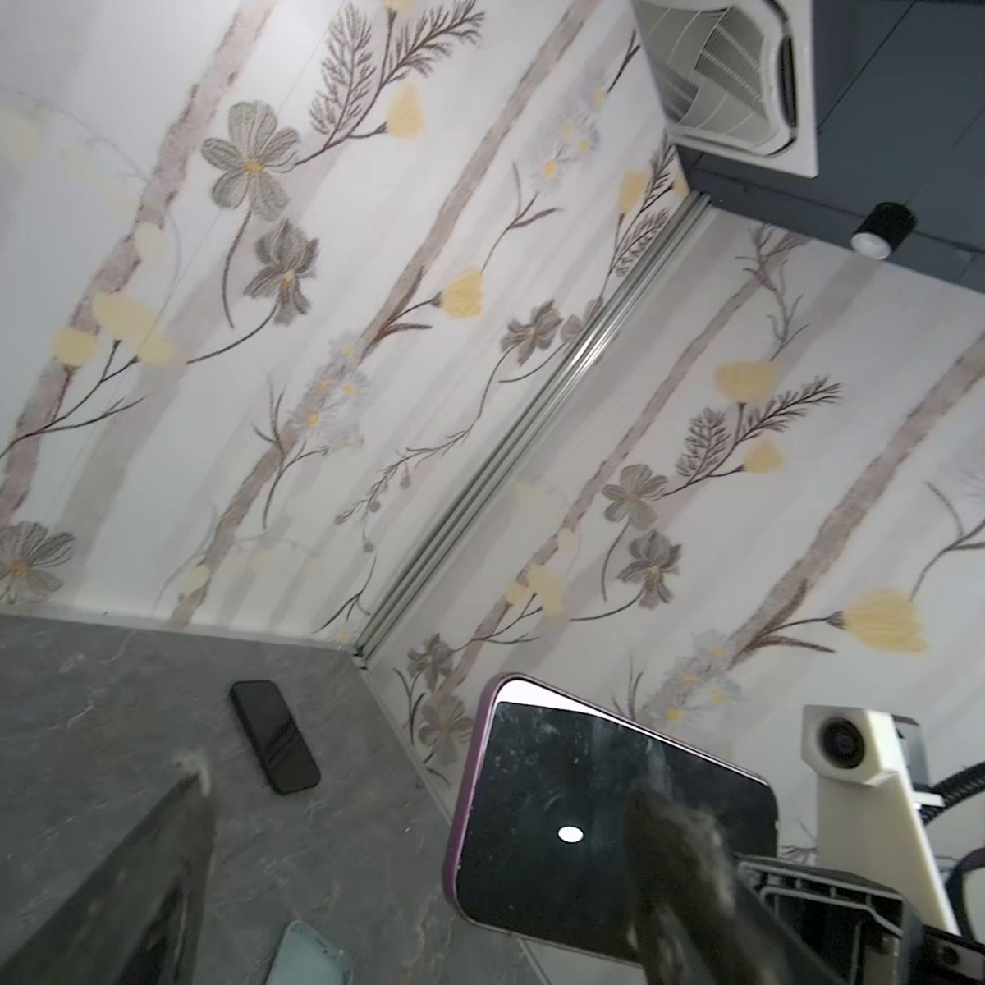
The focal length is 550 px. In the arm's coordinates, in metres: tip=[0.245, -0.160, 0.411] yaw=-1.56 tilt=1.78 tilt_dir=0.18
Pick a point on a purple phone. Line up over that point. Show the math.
Purple phone: at (556, 761)
Where the gripper would land: below the picture
Offset right in the picture ≈ 0.071 m
Offset up in the picture ≈ 0.083 m
Picture right, in the arm's axes = (cos(yaw), sin(yaw)) = (cos(-1.56), sin(-1.56)) = (0.011, -1.000)
Picture up, in the arm's axes = (-sin(yaw), cos(yaw)) = (1.000, 0.011)
Move = offset right × picture right + offset up × picture up = 0.071 × (0.011, -1.000) + 0.083 × (1.000, 0.011) = (0.084, -0.070) m
Target = tip + move = (0.245, -0.160) + (0.084, -0.070) = (0.329, -0.230) m
Distance to move = √(0.084² + (-0.070)²) = 0.109 m
Lined up to begin with (within 0.02 m)? 0.109 ≥ 0.02, so no
